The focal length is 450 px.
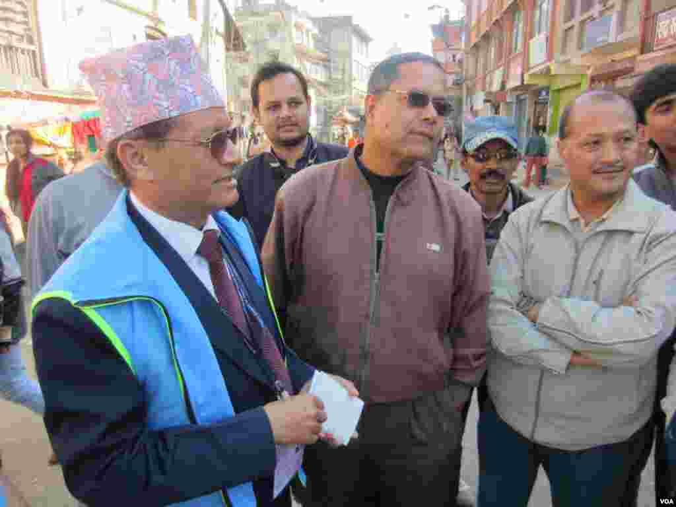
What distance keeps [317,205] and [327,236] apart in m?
0.15

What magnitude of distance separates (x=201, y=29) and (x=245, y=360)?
599 inches

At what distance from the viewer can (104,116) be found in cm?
123

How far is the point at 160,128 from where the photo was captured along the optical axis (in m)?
1.19

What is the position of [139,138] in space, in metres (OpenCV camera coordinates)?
(-0.52, -0.30, 1.19)

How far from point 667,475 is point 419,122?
5.39 ft

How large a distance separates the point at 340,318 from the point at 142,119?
3.35 feet

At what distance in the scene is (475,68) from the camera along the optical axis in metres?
32.4

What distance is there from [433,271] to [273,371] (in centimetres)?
78

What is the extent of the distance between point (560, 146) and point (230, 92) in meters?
20.8

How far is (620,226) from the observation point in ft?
5.34

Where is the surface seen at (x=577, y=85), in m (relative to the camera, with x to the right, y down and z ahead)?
(7.66, -5.36, 14.40)

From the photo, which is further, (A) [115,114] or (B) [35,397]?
(B) [35,397]

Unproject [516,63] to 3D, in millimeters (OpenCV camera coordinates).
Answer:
(8173, -8717, 20641)

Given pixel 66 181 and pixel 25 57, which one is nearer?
pixel 66 181

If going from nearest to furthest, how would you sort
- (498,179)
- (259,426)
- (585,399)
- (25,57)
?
(259,426), (585,399), (498,179), (25,57)

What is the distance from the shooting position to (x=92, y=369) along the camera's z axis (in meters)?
1.00

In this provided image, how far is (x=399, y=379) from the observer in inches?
71.0

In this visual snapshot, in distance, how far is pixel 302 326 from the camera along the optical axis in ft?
6.35

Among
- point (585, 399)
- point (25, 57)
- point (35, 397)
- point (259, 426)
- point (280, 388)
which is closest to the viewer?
point (259, 426)

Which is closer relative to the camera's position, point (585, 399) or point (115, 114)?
point (115, 114)

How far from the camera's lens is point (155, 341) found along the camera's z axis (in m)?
1.07

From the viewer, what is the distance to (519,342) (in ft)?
5.52
